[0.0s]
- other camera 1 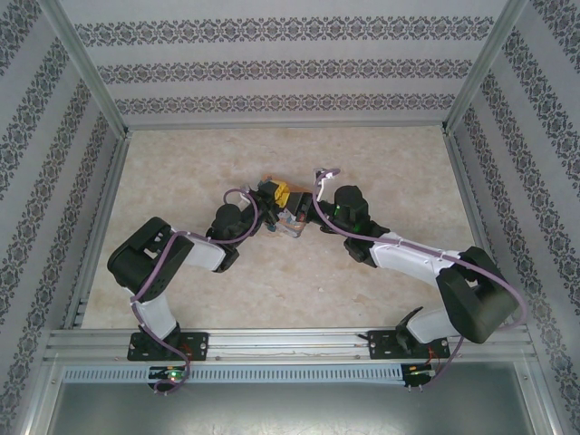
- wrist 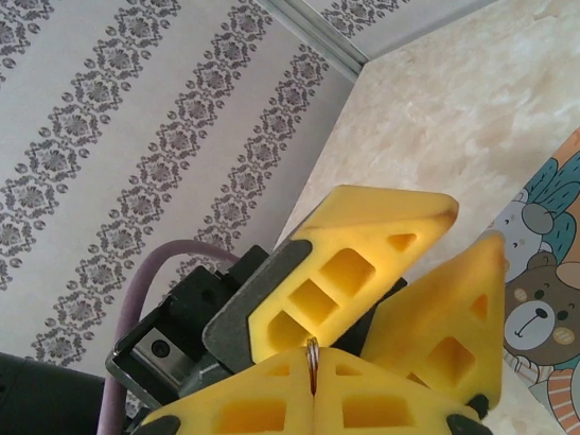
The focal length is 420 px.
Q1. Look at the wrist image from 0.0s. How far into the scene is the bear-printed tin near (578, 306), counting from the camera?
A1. 18 centimetres

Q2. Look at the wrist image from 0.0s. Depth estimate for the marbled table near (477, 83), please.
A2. 44 centimetres

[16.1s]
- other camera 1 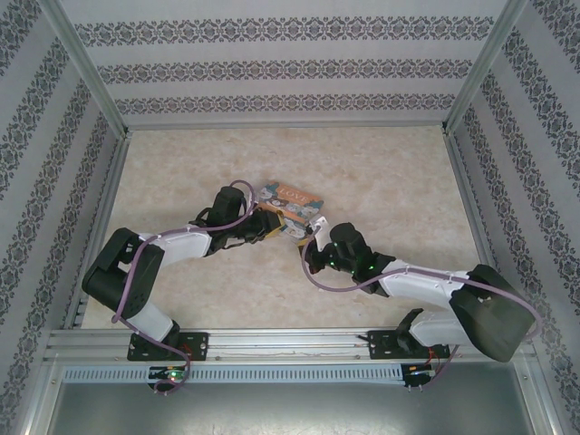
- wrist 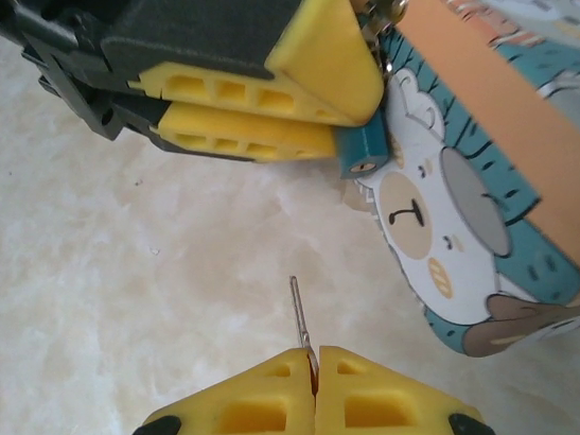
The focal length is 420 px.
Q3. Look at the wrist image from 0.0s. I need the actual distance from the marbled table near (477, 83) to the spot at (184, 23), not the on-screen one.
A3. 47 centimetres

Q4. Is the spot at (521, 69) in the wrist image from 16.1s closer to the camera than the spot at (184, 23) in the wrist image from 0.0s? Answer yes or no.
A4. Yes

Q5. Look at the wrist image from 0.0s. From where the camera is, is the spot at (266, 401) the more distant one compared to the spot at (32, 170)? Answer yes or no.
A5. No

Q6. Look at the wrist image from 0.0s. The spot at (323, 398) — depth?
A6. 7 centimetres

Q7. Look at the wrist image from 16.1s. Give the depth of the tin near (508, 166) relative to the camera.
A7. 8 centimetres

